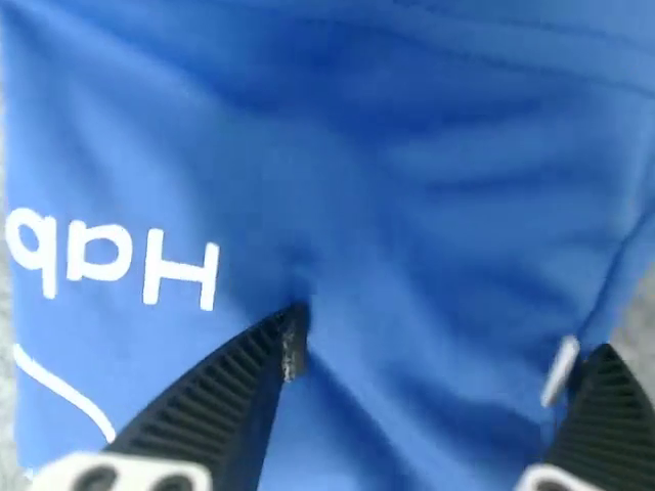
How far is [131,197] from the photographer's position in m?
0.136

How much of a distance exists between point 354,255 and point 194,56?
6.8 cm

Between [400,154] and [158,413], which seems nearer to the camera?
[158,413]

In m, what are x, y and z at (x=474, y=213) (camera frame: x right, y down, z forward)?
(0.038, -0.007, 0.117)

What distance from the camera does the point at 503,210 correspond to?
11.6cm

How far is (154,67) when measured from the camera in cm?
12.8

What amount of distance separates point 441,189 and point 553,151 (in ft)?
0.088

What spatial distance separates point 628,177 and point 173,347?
0.131 m

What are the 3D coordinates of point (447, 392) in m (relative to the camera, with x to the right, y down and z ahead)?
(0.033, 0.041, 0.126)

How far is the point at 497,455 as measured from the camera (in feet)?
0.413

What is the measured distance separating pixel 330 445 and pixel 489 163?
0.090 metres

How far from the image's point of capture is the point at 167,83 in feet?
0.421

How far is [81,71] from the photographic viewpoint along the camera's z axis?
13.1 centimetres

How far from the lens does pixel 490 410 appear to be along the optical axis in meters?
0.125

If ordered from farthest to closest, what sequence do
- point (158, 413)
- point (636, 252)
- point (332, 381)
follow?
point (332, 381), point (636, 252), point (158, 413)

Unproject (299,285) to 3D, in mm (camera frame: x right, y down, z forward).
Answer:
(-7, 13, 133)

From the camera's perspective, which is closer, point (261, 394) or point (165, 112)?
point (261, 394)

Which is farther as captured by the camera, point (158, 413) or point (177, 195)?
point (177, 195)

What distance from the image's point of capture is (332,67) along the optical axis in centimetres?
11.8

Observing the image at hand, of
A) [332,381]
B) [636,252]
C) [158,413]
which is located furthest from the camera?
[332,381]

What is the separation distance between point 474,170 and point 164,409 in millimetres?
88

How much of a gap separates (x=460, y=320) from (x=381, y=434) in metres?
0.041

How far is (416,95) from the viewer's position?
4.56 inches
